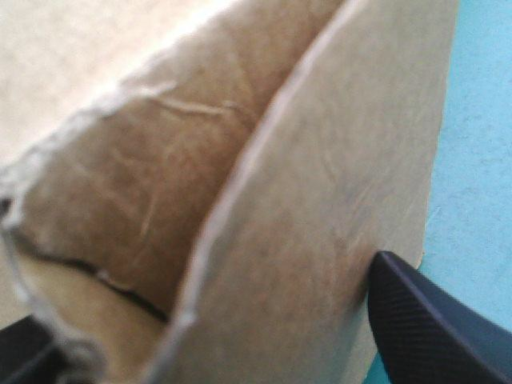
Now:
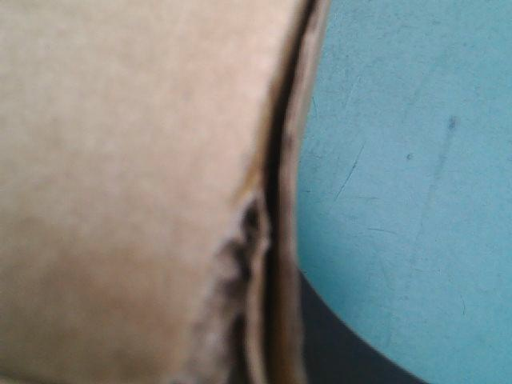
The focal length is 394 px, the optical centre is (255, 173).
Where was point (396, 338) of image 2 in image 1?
out of view
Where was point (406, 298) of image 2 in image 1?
out of view
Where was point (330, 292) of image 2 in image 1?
out of view
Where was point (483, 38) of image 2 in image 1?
out of view
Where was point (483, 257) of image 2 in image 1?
out of view
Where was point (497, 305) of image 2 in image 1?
out of view
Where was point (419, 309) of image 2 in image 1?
out of view
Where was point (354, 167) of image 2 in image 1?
hidden
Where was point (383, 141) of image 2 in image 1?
[455, 289]
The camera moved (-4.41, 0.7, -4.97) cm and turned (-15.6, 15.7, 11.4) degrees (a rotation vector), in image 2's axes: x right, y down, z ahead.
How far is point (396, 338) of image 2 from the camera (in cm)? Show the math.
Same point in image 1: out of view, so can't triangulate
Depth by eye ≈ 25.6 cm
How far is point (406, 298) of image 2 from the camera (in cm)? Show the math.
Same point in image 1: out of view, so can't triangulate
Depth by eye ≈ 25.9 cm
